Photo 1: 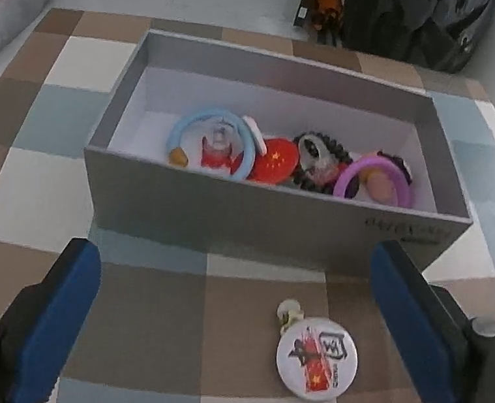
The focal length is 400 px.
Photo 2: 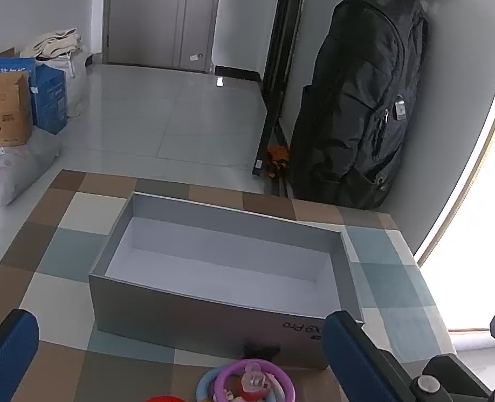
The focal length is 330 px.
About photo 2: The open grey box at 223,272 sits 29.3 cm from the camera.
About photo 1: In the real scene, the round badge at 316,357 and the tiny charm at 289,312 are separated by 2.6 cm, point to point.
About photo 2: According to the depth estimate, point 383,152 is 55.1 cm from the camera.
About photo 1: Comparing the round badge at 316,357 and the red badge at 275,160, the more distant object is the red badge.
